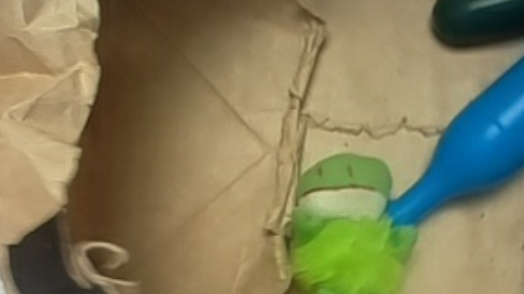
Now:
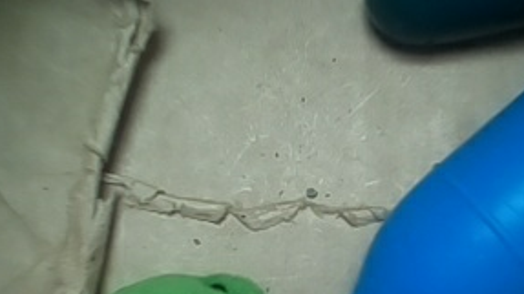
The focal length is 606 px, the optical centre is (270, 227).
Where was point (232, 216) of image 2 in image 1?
[364, 131]
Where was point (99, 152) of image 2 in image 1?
[299, 97]
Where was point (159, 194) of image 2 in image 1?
[327, 120]
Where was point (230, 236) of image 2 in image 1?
[363, 142]
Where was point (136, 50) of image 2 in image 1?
[316, 46]
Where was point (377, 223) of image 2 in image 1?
[438, 134]
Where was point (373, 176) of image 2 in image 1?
[436, 110]
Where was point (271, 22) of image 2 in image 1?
[382, 31]
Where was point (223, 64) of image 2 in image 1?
[358, 53]
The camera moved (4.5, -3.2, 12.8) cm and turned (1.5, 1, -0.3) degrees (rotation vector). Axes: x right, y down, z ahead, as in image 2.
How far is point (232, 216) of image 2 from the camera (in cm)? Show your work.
In image 1: (364, 131)
Lens distortion: small
With the camera's turn undone = (364, 131) rotated by (-1.5, -1, 0.3) degrees = (353, 148)
Disparity in x = 353 − 232 = 121 px
Pixels from centre = 353 − 270 = 83 px
Depth = (focal length × move right − pixels from centre × move ahead) ÷ disparity = (606 × 4.5 − 83 × 12.8) ÷ 121 = (2727 − 1062.4) ÷ 121 = 1664.6 ÷ 121 = 13.8 cm
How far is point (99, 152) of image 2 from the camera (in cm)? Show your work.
In image 1: (299, 97)
Lens distortion: small
With the camera's turn undone = (299, 97) rotated by (-1.5, -1, 0.3) degrees = (289, 114)
Disparity in x = 289 − 99 = 190 px
Pixels from centre = 289 − 270 = 19 px
Depth = (focal length × move right − pixels from centre × move ahead) ÷ disparity = (606 × 4.5 − 19 × 12.8) ÷ 190 = (2727 − 243.2) ÷ 190 = 2483.8 ÷ 190 = 13.1 cm
